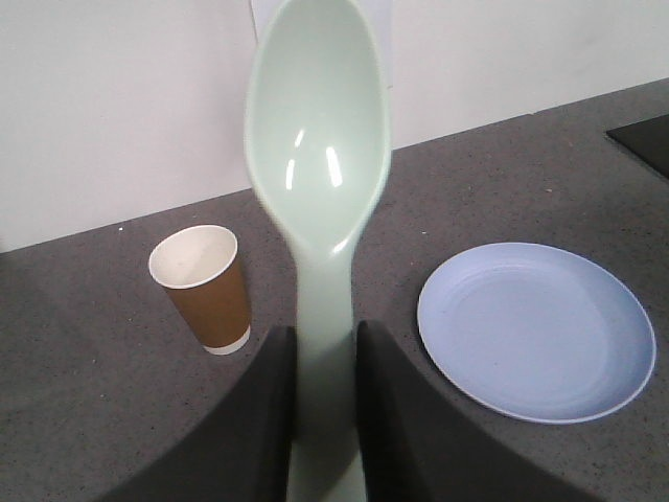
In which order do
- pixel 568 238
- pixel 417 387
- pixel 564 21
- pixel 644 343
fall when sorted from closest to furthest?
pixel 417 387
pixel 644 343
pixel 568 238
pixel 564 21

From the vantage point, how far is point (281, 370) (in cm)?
9.4

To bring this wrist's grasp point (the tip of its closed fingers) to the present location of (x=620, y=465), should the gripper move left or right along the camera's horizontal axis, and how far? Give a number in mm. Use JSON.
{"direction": "right", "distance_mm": 242}

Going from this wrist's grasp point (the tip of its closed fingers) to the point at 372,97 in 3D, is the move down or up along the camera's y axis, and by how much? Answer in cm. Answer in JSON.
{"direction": "up", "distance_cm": 6.5}

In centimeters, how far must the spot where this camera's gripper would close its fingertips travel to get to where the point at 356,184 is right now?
4.2

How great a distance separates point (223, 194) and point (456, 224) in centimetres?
35.4

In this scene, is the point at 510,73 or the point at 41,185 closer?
the point at 41,185

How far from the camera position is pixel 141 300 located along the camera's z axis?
25.40 inches

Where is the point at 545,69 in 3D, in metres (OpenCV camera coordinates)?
(0.344, -0.251, 0.818)

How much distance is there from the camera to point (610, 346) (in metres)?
0.50

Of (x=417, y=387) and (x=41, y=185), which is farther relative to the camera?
(x=41, y=185)

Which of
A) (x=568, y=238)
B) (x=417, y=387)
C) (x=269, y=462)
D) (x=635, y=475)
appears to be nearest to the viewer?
(x=269, y=462)

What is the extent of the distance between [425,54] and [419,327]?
0.42 m

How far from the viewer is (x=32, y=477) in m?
0.49

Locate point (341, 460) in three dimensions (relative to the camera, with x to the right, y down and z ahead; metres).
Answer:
(0.003, 0.049, 0.109)

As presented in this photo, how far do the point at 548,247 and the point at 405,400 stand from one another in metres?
0.55

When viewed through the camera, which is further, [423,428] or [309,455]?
[309,455]

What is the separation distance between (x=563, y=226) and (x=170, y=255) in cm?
47.2

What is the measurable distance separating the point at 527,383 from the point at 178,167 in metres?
0.54

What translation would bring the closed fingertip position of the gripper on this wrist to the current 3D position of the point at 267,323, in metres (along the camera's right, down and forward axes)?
(-0.068, 0.078, 0.471)

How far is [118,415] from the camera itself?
1.724 ft

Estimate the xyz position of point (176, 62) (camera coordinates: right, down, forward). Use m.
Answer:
(-0.191, -0.213, 0.659)

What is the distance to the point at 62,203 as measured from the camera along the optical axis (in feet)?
2.41

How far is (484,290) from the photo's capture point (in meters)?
0.58

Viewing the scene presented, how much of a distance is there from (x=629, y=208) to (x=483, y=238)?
0.620 ft

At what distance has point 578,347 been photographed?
0.51 meters

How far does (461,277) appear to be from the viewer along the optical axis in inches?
23.12
